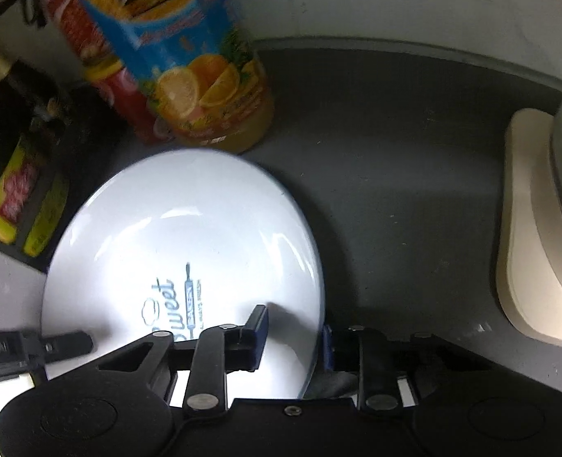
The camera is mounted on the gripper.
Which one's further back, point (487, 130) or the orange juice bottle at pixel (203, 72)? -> point (487, 130)
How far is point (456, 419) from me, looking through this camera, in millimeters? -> ~43 millimeters
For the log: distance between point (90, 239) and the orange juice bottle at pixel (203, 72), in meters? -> ~0.141 meters
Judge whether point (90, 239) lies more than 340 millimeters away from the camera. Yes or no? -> no
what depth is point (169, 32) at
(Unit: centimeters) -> ~12.5 centimeters
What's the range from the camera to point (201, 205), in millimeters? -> ~180 millimeters
